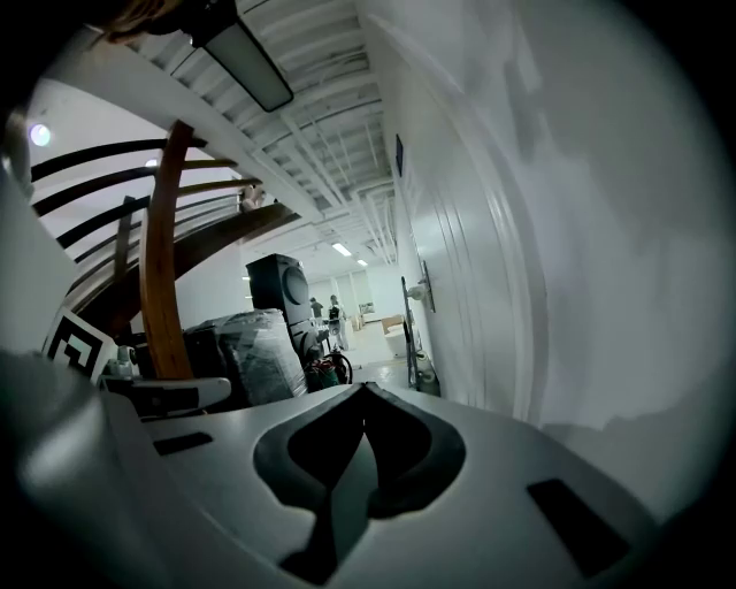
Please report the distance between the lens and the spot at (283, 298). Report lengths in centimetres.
The spot at (283, 298) sits about 178.2 centimetres away.
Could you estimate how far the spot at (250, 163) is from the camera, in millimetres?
About 1100 millimetres.
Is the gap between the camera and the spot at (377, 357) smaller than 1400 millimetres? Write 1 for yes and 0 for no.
0
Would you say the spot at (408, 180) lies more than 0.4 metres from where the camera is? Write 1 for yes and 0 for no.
1
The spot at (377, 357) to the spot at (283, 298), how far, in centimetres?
I get 229.7 centimetres.
